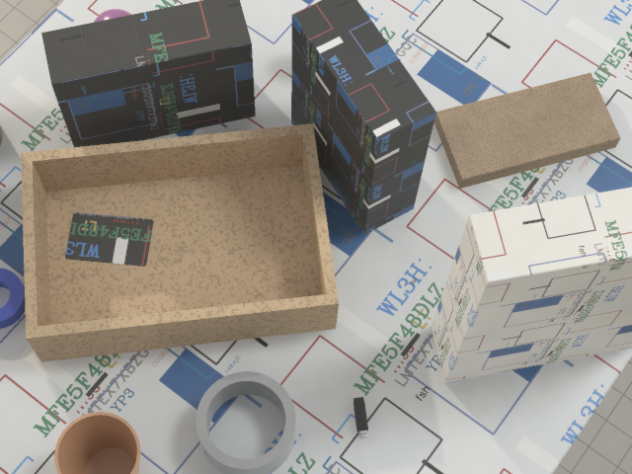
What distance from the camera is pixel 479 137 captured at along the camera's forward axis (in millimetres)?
1263

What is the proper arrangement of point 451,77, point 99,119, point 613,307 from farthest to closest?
point 451,77 > point 99,119 > point 613,307

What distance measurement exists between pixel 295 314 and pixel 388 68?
256 millimetres

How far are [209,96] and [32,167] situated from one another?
198 millimetres

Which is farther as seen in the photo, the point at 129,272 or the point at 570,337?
the point at 129,272

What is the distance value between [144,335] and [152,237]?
5.15 inches

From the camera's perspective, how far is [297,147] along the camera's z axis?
122.7 centimetres

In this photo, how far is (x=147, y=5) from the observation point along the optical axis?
4.426 feet

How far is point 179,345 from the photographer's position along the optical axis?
118.1cm

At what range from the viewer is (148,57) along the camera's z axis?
114.8 centimetres

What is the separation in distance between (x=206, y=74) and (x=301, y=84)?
0.098 metres

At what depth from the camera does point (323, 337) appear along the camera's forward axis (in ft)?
3.913

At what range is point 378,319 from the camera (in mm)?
1202

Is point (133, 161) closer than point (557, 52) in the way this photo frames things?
Yes

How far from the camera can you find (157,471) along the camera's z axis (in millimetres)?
1134

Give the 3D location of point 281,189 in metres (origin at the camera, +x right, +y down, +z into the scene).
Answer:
(-0.037, -0.052, 1.255)

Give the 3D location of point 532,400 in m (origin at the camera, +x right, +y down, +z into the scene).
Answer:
(0.218, 0.164, 1.171)

